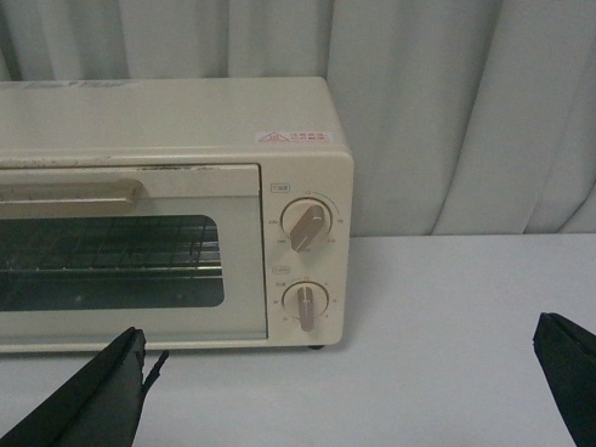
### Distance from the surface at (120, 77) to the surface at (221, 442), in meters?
About 0.367 m apart.

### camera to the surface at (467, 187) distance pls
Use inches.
It's about 22.2 in away.

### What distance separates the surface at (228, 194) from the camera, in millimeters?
It's roughly 329 mm from the lens.

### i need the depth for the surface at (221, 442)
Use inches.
The surface at (221, 442) sits about 14.4 in away.

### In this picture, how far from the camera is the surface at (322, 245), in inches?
14.0 in or so.

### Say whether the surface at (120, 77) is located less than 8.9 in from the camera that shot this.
No.

